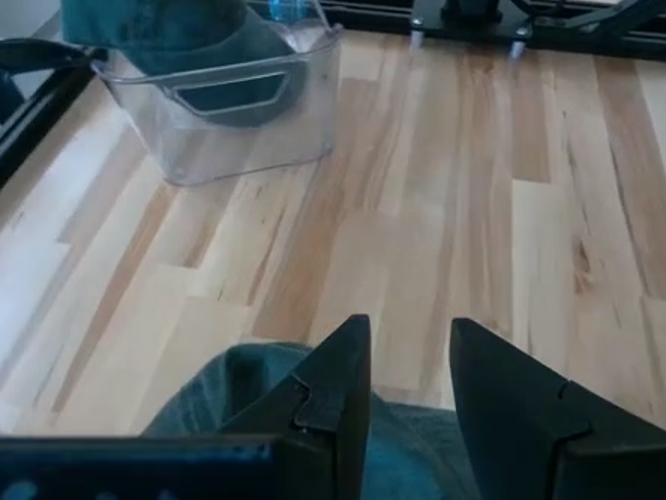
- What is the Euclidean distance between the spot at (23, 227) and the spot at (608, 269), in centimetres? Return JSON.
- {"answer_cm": 44.2}
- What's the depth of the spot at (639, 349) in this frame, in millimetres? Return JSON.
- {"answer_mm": 302}
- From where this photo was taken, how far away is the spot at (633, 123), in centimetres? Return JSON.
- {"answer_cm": 43.2}
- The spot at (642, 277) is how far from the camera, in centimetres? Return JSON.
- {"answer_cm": 33.4}
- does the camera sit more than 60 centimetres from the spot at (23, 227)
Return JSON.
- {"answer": false}
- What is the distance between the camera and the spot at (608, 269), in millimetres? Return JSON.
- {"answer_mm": 340}
